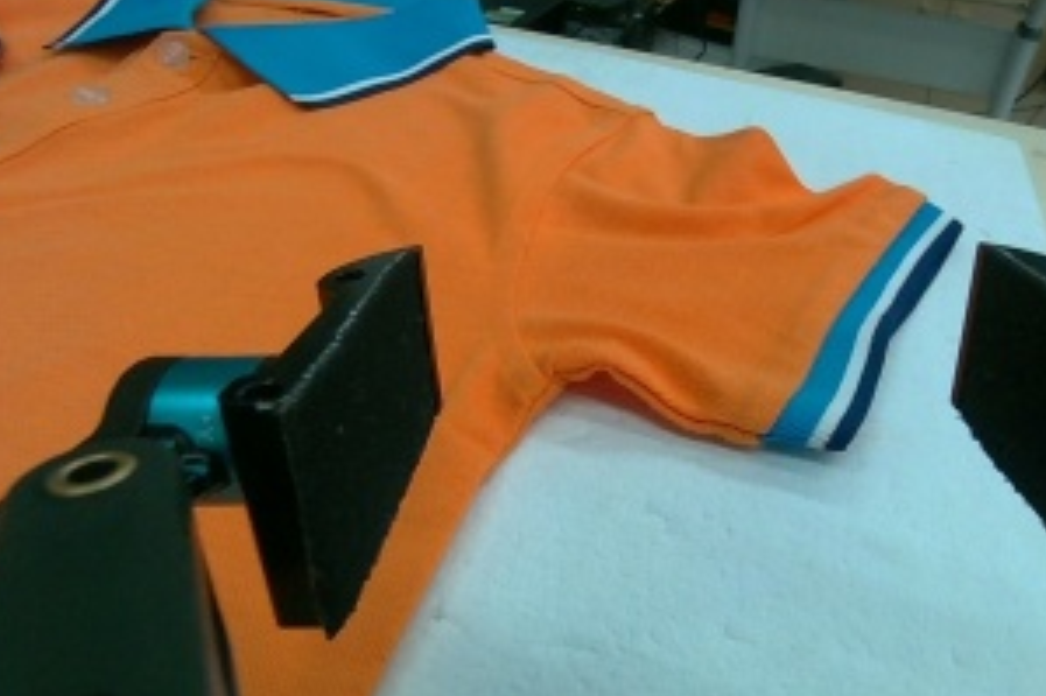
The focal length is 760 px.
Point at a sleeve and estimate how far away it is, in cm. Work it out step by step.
Pixel: (722, 288)
Endpoints: (547, 213), (887, 342)
Apparent size = √((887 - 547)² + (342 - 213)²) = 364 px
True size ≈ 11.5 cm
Distance = focal length × true size / apparent size = 760 × 11.5 / 364 = 24.0 cm
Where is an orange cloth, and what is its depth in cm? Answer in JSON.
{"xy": [134, 204], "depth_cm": 23.2}
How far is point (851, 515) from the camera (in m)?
0.168
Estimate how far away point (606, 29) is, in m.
1.659
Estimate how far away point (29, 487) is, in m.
0.062
